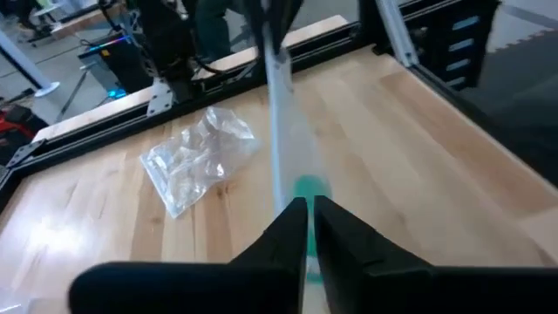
**How far is the plastic bag near (194, 160) from me, looking through this camera? Reply in plain English.**
Roughly 43.2 centimetres.

**Where's the plastic bag near (194, 160) relative to the claw, left or right? Reply in plain English.**
Left for the plastic bag near (194, 160).

